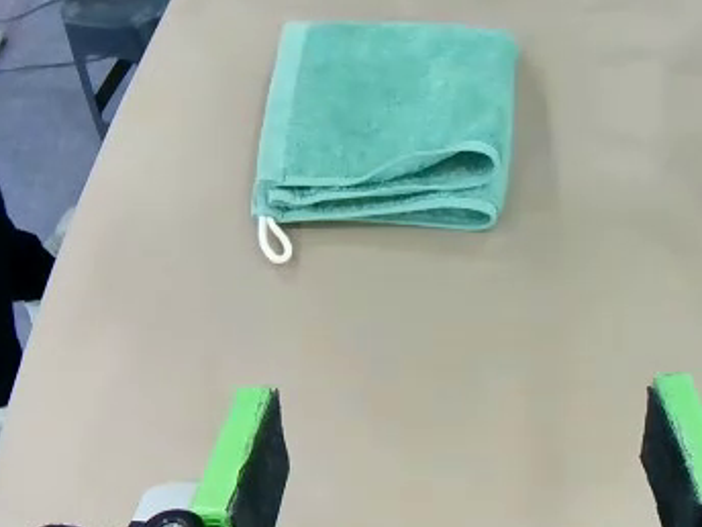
> Can you tell how far the spot at pixel x=62, y=356 is from the camera? Round it.
Roughly 46 centimetres.
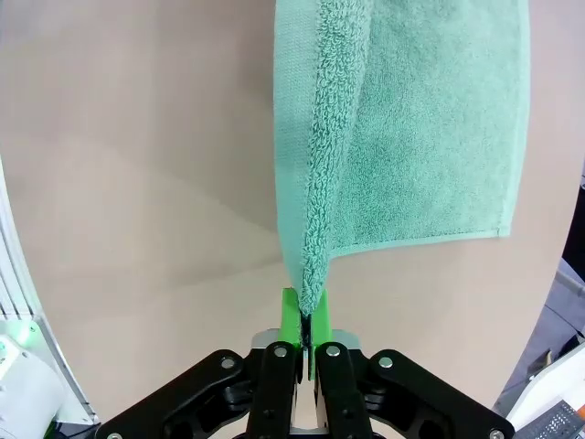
> Can you tell how far the spot at pixel x=570, y=276 is from the camera? Round it.
Roughly 132 centimetres.
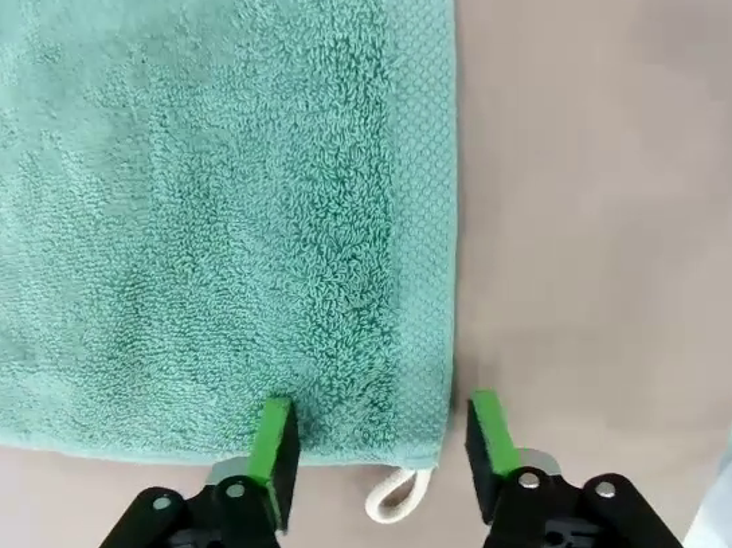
> Can you tell how far the towel seen at x=198, y=200 is from the camera? Round it.
Roughly 13 centimetres.
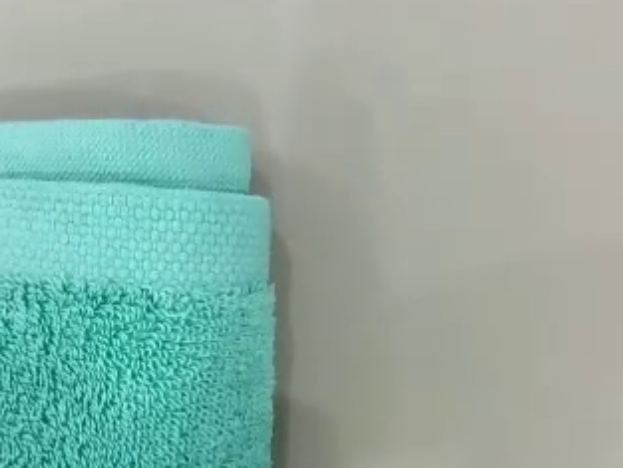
> Can you tell how far the spot at pixel x=227, y=391 is from the camera? Round it.
Roughly 14 centimetres.
